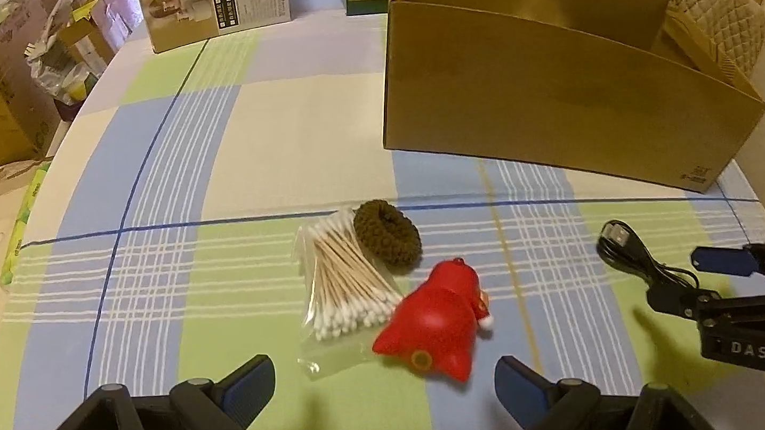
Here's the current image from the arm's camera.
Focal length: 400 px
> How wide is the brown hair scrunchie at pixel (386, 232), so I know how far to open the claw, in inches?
I'd say 2.0 in.
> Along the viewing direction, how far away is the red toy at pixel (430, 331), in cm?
The depth is 19.2 cm.
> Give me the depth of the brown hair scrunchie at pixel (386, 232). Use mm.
I'd say 239 mm.
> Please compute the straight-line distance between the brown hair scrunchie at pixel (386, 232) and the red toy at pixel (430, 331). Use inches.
Best guess: 2.9 in.
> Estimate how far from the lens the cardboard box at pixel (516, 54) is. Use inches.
Looks like 8.6 in.
